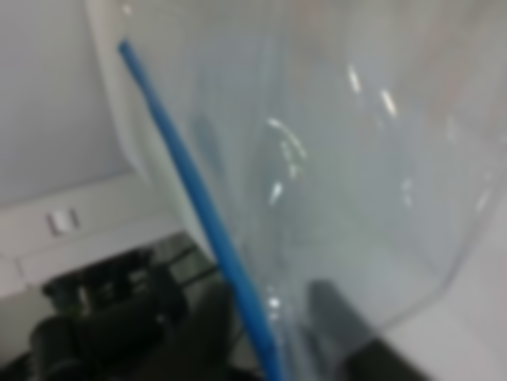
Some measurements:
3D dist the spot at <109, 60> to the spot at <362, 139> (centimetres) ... 56.6
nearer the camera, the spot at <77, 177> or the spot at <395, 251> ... spot at <395, 251>
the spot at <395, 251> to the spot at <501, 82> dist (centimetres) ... 10.3
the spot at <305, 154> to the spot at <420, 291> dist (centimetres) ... 10.7
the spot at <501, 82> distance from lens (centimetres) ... 16.7
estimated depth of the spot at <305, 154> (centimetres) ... 29.6
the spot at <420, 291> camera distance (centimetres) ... 23.2
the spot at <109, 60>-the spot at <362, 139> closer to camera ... spot at <362, 139>
